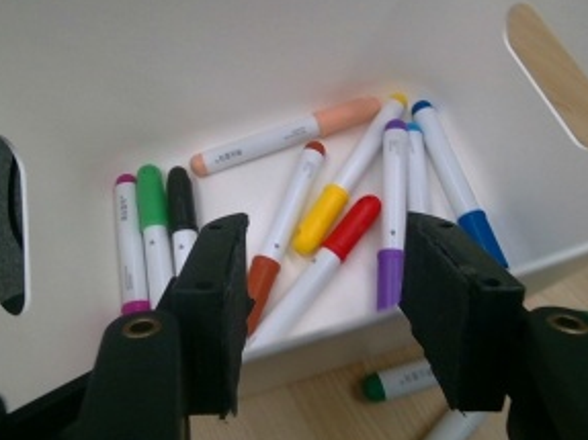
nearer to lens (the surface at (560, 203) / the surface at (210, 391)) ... the surface at (210, 391)
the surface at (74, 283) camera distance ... 221 mm
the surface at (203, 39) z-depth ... 243 mm
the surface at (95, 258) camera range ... 250 mm
